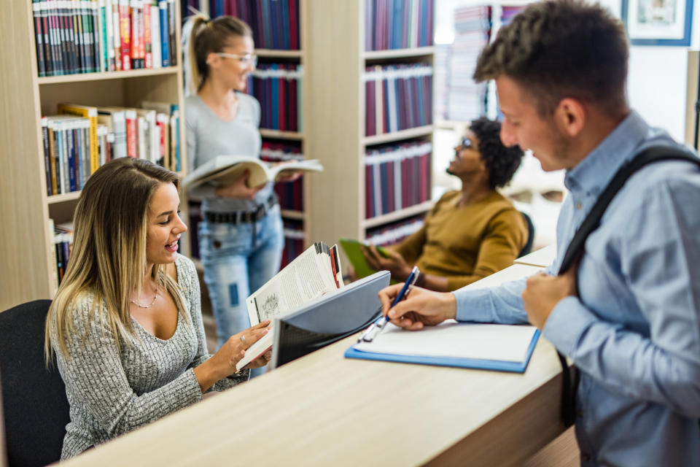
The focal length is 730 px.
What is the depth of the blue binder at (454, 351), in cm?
123.4
